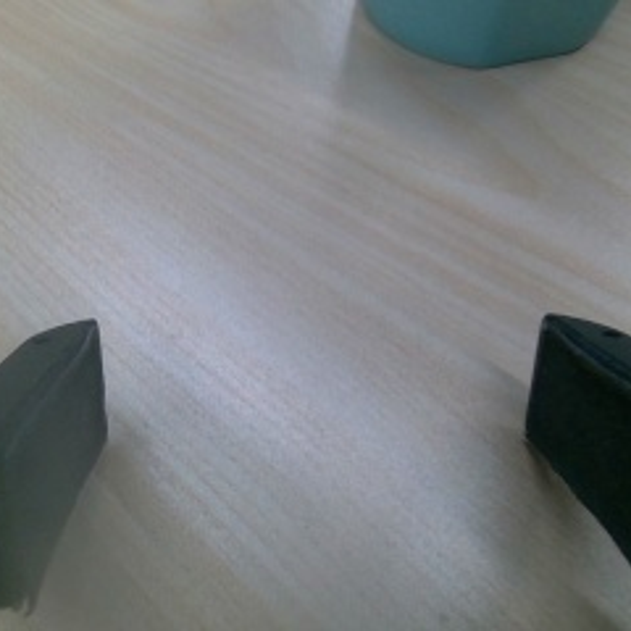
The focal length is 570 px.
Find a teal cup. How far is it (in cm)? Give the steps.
Location: (479, 32)
Endpoints: (385, 34), (595, 34)
Size in pixels = 595 - 385 = 210 px
True size ≈ 5.5 cm
Depth = focal length × true size / size in pixels = 570 × 5.5 / 210 = 14.9 cm
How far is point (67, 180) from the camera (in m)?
0.141
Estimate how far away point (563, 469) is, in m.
0.082
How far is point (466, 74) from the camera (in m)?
0.152
